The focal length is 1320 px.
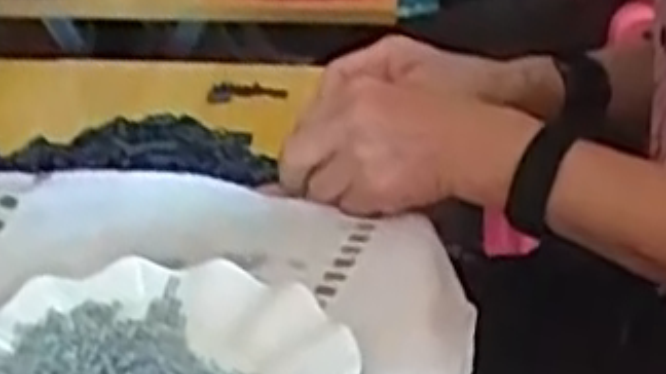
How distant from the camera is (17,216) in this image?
74.7cm

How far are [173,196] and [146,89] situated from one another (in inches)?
11.57

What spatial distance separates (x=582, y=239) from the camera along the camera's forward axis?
2.431 feet

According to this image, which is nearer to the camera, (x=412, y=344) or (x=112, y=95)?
(x=412, y=344)

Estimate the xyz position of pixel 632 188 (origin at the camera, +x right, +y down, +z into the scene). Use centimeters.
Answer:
(16.0, 0.1, 70.8)

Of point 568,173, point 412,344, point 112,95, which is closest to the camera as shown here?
point 412,344

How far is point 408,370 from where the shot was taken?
0.619 meters

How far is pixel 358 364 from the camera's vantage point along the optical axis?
1.953ft

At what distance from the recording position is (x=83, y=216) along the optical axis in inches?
30.14

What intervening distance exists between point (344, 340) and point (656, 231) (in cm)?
19.4

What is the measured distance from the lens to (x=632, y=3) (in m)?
1.238

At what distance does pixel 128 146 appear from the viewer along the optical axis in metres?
0.867

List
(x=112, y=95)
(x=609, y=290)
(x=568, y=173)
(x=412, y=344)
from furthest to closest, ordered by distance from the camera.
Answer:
(x=112, y=95), (x=609, y=290), (x=568, y=173), (x=412, y=344)

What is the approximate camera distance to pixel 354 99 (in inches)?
30.40

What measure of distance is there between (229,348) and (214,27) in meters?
0.683

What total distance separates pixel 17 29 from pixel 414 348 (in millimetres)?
813

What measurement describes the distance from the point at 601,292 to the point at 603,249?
0.107 meters

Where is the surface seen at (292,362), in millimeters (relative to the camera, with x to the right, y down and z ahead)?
(-18, 81, 609)

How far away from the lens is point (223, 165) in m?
0.840

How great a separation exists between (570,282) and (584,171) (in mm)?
146

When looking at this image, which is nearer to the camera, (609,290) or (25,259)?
(25,259)

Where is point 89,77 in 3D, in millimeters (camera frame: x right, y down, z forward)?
(-196, -88, 1058)

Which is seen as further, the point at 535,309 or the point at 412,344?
the point at 535,309
